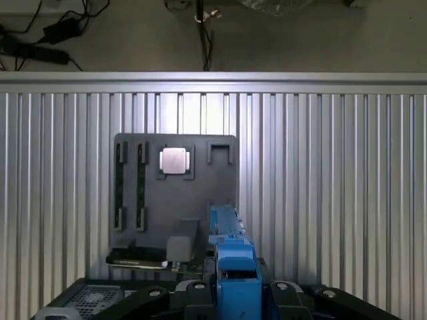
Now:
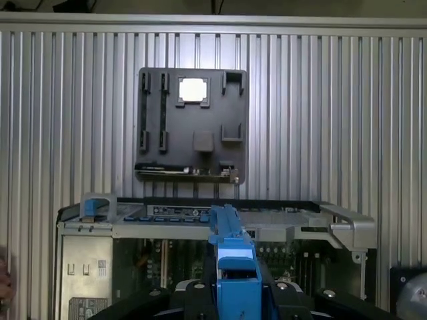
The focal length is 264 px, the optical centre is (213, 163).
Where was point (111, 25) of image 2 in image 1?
[83, 84]
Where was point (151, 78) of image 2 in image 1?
[128, 146]
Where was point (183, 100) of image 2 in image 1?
[164, 172]
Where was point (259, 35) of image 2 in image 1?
[251, 94]
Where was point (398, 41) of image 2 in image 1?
[409, 98]
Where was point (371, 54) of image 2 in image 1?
[378, 113]
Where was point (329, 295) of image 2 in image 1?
on the gripper
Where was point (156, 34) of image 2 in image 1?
[134, 94]
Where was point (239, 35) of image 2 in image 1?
[228, 94]
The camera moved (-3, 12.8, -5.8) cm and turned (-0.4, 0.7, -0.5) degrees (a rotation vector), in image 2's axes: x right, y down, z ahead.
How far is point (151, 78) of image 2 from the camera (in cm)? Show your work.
Match in image 1: (128, 146)
Lens distortion: small
Corrected for the turn = (128, 146) rotated by (0.4, -0.7, 0.5) degrees = (125, 143)
Shift in y = 143 - 78 = 65 px
Pixels from centre = 143 - 163 = -20 px
Depth = (focal length · move down - pixels from centre · move ahead) / shift = (264 · 12.8 - (-20) · (-5.8)) / 65 = (3379.2 - 116) / 65 = 3263.2 / 65 = 50.2 cm
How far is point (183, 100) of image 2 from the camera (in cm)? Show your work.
Match in image 1: (164, 172)
Lens distortion: small
Corrected for the turn = (164, 172) rotated by (0.4, -0.7, 0.5) degrees = (161, 170)
Shift in y = 170 - 100 = 70 px
Pixels from centre = 170 - 163 = 7 px
Depth = (focal length · move down - pixels from centre · move ahead) / shift = (264 · 12.8 - 7 · (-5.8)) / 70 = (3379.2 - (-40.6)) / 70 = 3419.8 / 70 = 48.9 cm
